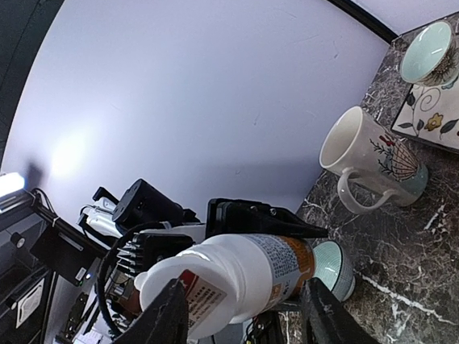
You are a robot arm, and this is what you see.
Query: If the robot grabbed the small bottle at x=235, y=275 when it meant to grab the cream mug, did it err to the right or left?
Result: left
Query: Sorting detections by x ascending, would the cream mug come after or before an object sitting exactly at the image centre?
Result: after
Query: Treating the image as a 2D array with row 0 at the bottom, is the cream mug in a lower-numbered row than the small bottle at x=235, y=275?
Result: no
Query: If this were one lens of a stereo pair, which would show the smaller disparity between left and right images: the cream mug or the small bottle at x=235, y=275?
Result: the cream mug
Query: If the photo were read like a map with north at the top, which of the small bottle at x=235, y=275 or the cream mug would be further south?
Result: the small bottle
